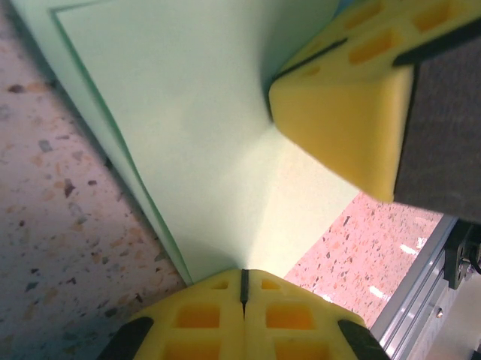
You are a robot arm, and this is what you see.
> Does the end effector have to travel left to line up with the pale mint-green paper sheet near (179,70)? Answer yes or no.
yes
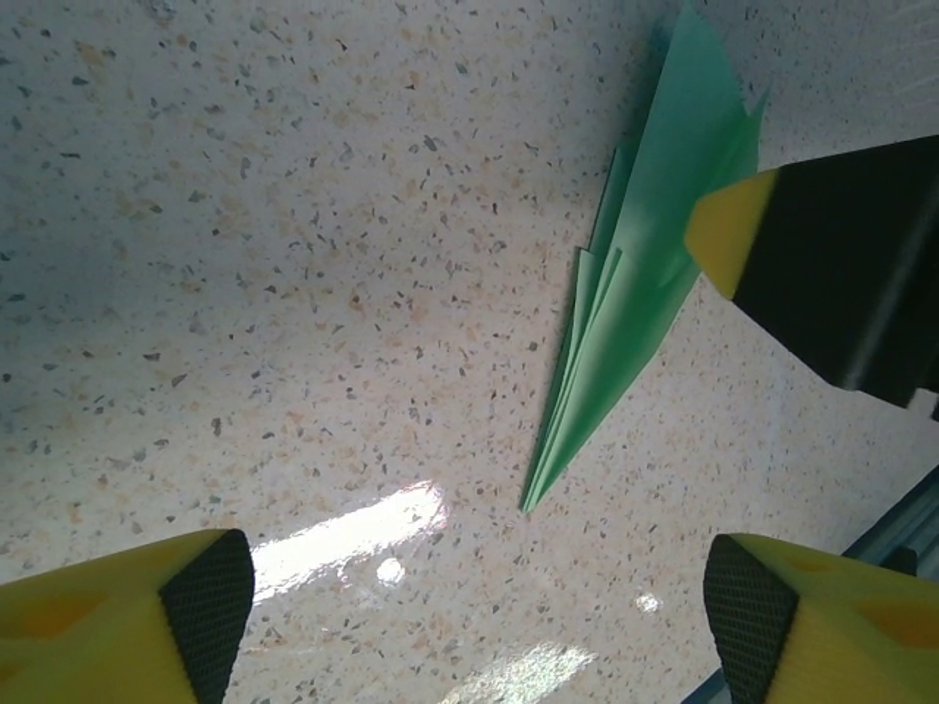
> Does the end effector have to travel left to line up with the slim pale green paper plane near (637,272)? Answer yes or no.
no
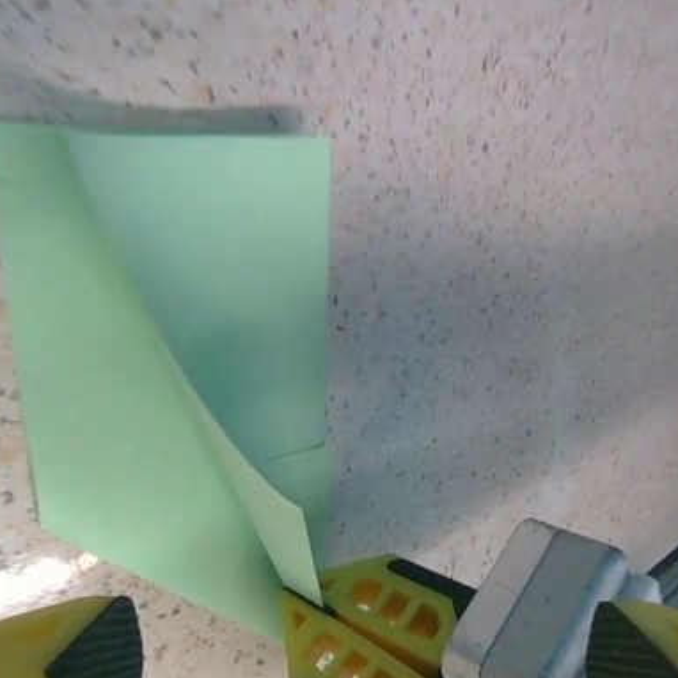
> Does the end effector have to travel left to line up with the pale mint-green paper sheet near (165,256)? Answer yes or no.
yes
